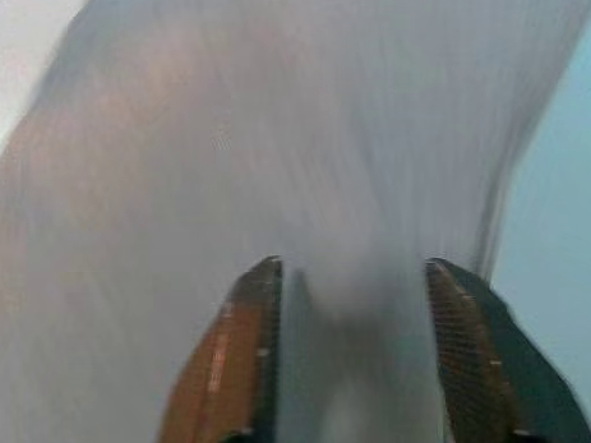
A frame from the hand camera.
point <268, 164> vs point <245, 294> nearer ... Point <245, 294>.
point <495, 308> depth ... 0.085 metres.
point <268, 164> ↔ point <507, 364> distance ... 0.077 metres.
point <507, 364> depth estimate ... 0.074 metres.
camera-to-point <328, 115> distance ... 0.135 metres.
depth at point <550, 393> ... 0.072 metres.
depth at point <301, 211> ... 0.125 metres.
